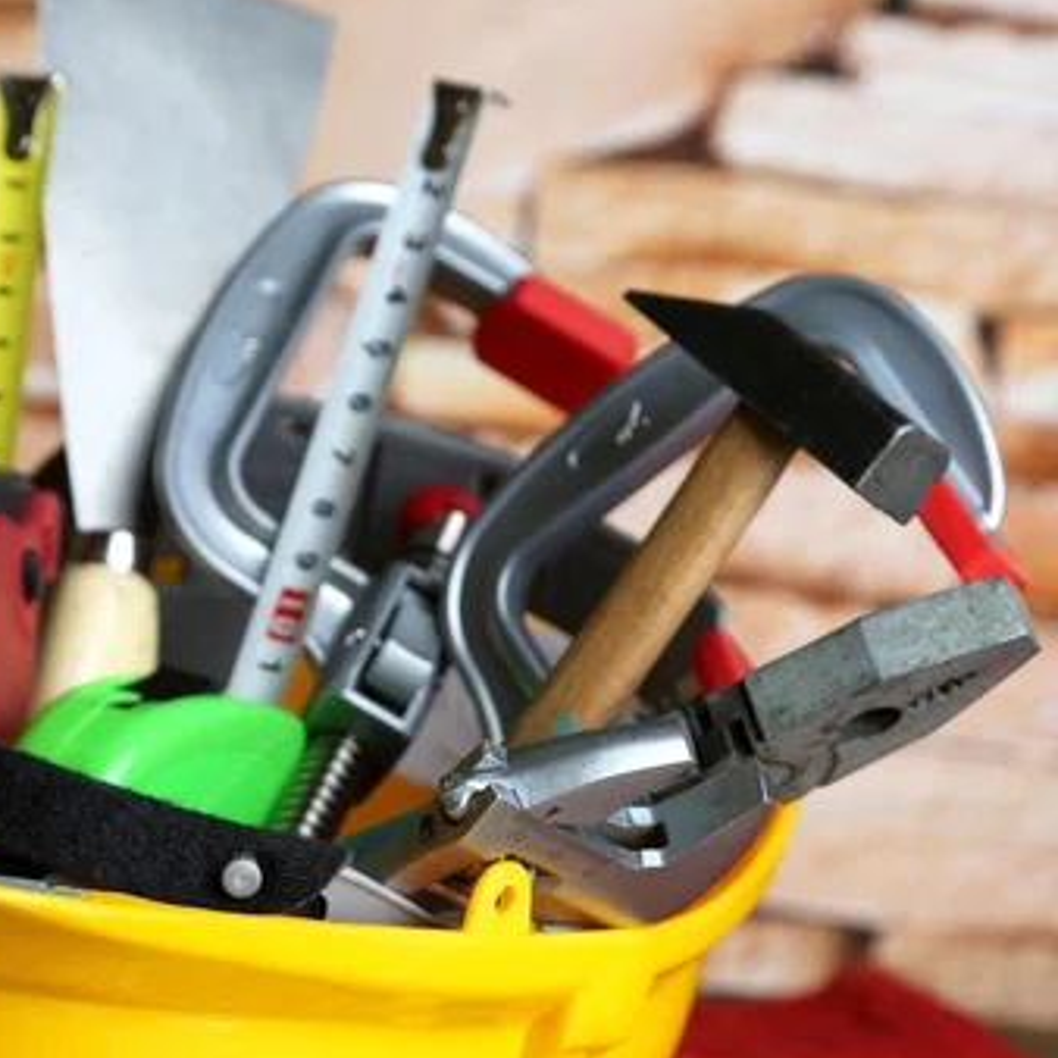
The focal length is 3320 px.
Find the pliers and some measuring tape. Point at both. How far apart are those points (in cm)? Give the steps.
Pliers: pixel (702, 765), depth ≈ 56.1 cm
Measuring tape: pixel (355, 395), depth ≈ 66.0 cm
Gap in the image plane ≈ 9.8 cm
Depth gap = 66.0 - 56.1 = 9.9 cm
Total distance = √(gap in the image plane² + depth gap²) = √(9.8² + 9.9²) = 13.9 cm
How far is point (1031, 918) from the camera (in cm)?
96.7
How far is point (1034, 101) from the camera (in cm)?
92.0
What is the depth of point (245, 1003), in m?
0.552
